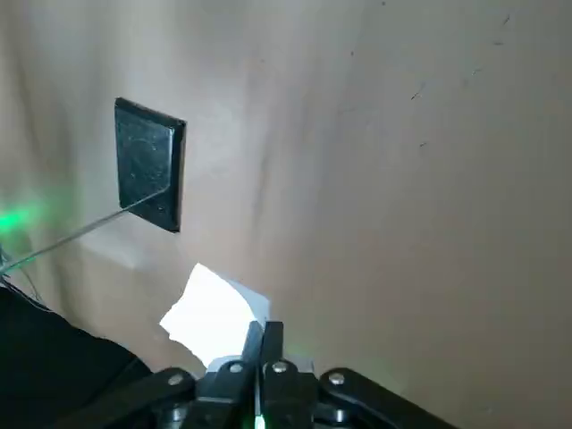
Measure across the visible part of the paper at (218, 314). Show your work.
True span ≈ 4.1 cm
Edges: (193, 354), (238, 283)
Span in the image = √((238 - 193)² + (354 - 283)²) = 84 px
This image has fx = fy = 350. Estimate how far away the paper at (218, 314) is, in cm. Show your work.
Distance from the camera = focal length × true span / span in the image = 350 × 4.1 / 84 = 17.1 cm
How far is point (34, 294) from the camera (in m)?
1.004
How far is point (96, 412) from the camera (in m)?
0.088
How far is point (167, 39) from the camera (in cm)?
48.1
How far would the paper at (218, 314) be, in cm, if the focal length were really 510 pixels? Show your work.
Distance from the camera = focal length × true span / span in the image = 510 × 4.1 / 84 = 24.9 cm
